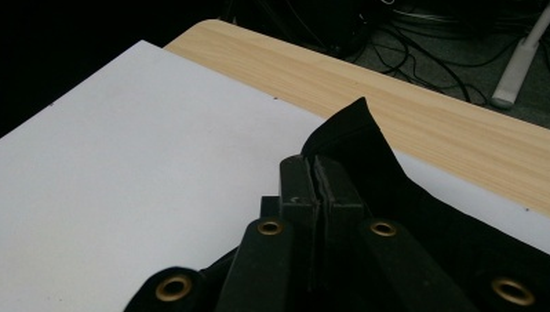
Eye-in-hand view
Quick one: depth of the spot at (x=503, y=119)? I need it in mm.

251 millimetres, roughly.

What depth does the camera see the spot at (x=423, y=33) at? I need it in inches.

That's 52.9 inches.

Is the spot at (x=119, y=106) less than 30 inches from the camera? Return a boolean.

true

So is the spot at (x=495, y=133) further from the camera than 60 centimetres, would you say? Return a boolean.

false

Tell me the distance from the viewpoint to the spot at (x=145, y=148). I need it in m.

Close to 0.259 metres.

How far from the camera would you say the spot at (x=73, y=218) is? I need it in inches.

9.0 inches, roughly.

